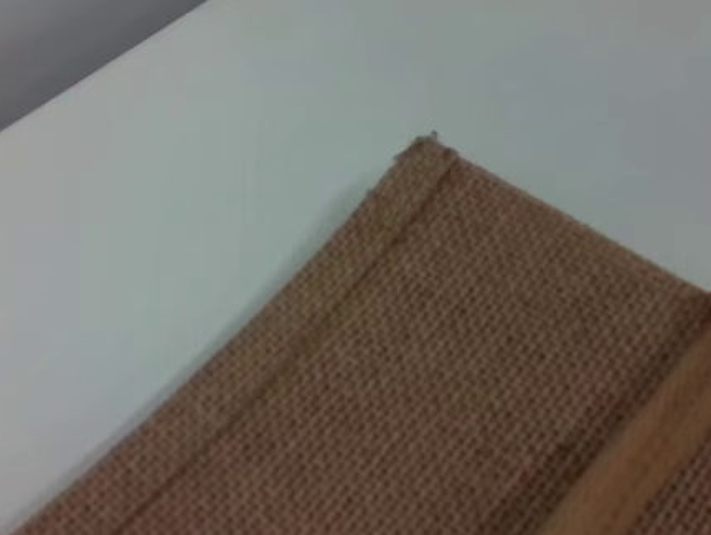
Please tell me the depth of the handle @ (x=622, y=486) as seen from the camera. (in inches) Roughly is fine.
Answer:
around 10 inches
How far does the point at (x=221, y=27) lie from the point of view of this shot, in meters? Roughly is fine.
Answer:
around 0.34 meters
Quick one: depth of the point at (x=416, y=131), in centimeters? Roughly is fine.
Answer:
around 32 centimeters
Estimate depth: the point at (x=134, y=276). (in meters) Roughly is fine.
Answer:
around 0.28 meters
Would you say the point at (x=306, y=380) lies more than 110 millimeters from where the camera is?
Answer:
yes
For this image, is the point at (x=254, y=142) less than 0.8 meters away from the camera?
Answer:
yes
